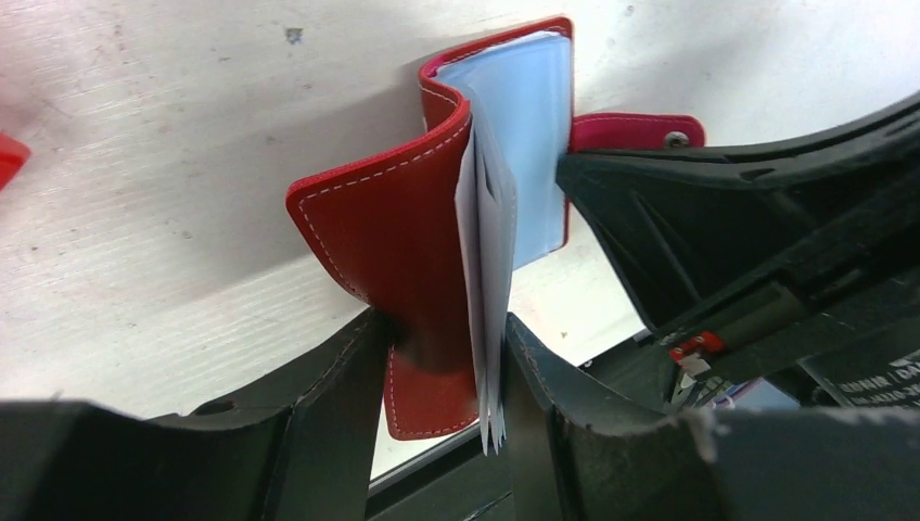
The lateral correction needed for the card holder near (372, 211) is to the left.
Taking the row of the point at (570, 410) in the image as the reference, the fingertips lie above it.
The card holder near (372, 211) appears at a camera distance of 0.12 meters.
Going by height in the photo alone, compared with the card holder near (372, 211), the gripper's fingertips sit lower.
